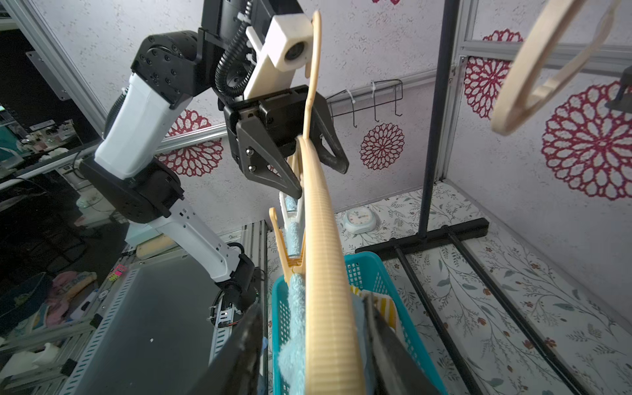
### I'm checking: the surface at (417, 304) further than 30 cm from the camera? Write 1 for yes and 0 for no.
1

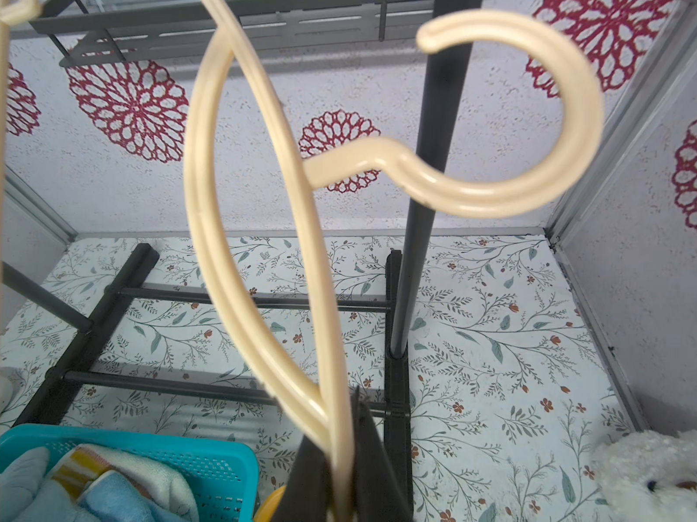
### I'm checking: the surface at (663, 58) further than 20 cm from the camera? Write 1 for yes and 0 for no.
1

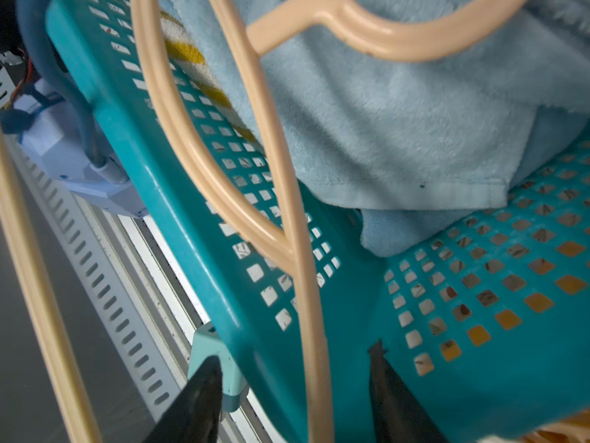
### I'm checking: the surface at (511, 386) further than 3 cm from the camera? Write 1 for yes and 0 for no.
1

